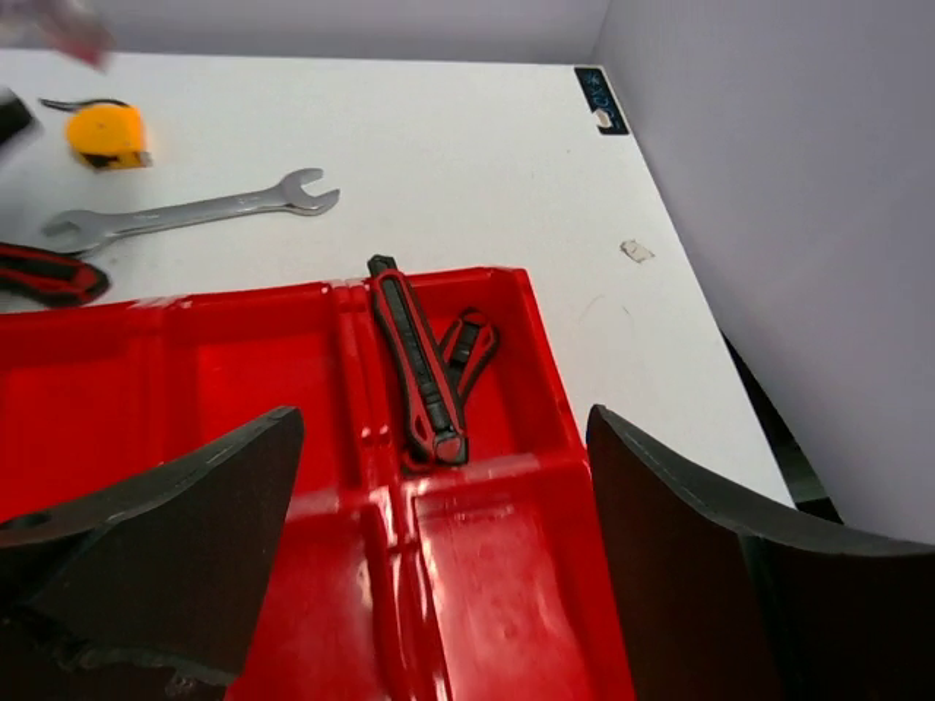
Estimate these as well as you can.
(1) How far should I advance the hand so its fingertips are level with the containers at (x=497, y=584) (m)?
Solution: 0.037 m
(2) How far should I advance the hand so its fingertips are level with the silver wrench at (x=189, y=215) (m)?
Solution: 0.299 m
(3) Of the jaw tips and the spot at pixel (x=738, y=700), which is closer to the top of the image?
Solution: The jaw tips
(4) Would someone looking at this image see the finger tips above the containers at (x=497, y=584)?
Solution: Yes
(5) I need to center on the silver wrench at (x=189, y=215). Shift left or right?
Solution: Left
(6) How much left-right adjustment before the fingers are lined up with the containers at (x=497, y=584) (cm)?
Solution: 2.5 cm to the right
